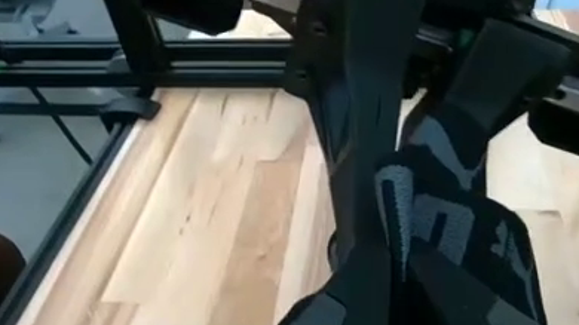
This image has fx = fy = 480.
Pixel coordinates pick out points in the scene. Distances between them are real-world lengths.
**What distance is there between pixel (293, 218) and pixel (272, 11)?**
About 26.7 centimetres

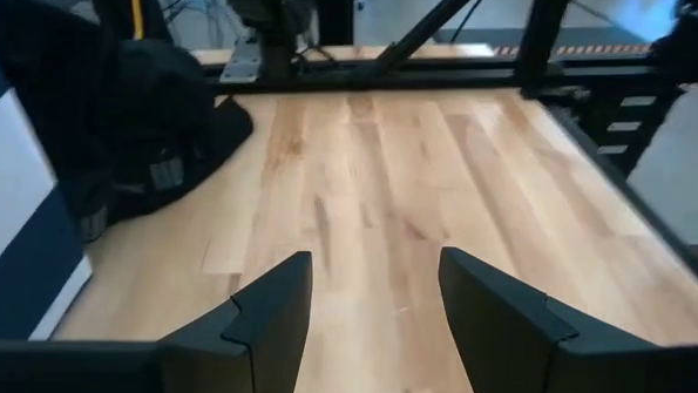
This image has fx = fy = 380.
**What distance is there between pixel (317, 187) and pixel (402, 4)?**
About 351.2 centimetres

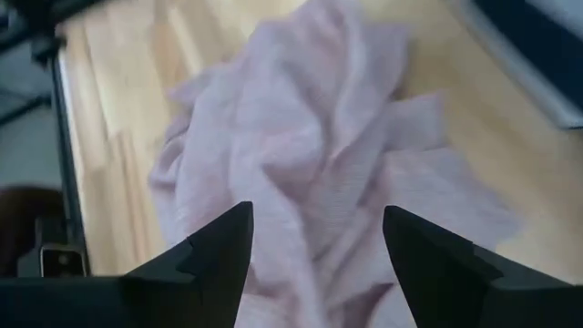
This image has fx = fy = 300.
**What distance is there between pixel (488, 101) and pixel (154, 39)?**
About 44.2 centimetres

